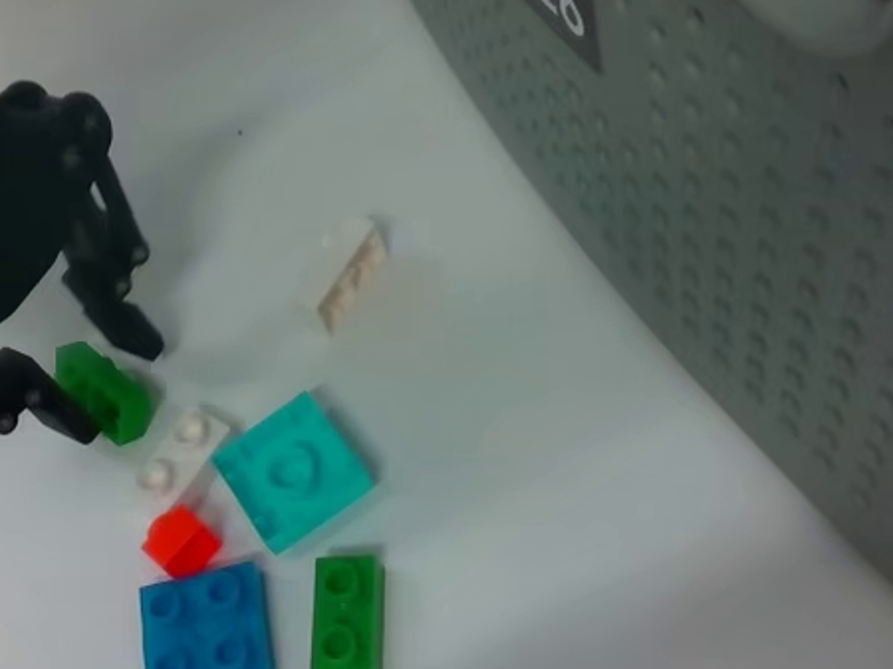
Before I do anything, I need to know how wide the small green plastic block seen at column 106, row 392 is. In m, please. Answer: 0.016 metres
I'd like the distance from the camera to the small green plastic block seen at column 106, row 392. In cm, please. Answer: 33.6 centimetres
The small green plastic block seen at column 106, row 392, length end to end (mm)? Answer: 35 millimetres
